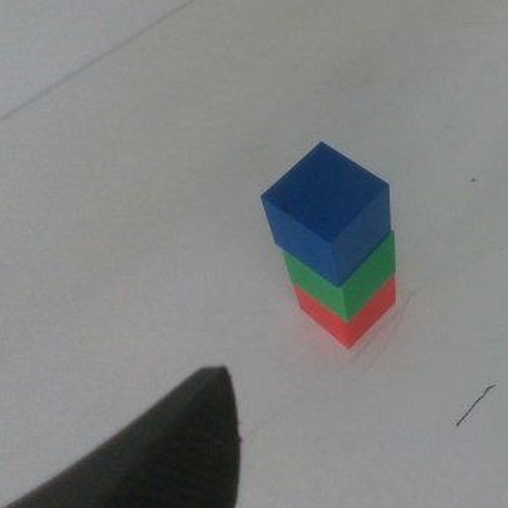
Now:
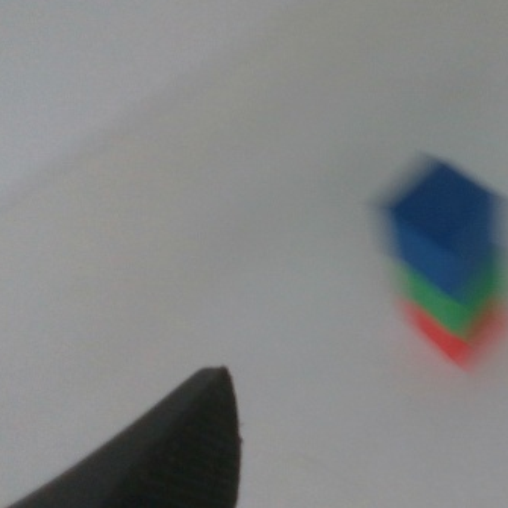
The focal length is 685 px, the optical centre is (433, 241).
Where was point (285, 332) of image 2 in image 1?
[171, 327]
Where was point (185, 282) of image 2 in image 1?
[60, 281]
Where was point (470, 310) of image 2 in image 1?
[356, 293]
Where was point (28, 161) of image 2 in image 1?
out of view
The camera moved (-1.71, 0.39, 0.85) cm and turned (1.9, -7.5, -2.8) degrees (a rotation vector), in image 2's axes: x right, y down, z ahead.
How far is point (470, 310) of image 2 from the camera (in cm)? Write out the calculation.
Same point in image 1: (356, 293)
Lens distortion: small
Corrected for the turn = (356, 293) rotated by (-1.9, 7.5, 2.8) degrees = (443, 314)
Disparity in x = 443 - 470 = -27 px
Pixels from centre = 443 - 433 = 10 px
Depth = (focal length * move right - pixels from centre * move ahead) / disparity = (685 * (-1.71) - 10 * 0.85) / (-27) = (-1171.35 - 8.5) / (-27) = -1179.85 / (-27) = 43.7 cm
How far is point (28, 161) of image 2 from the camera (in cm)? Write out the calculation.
Same point in image 1: out of view, so can't triangulate
Estimated depth ≈ 57.9 cm
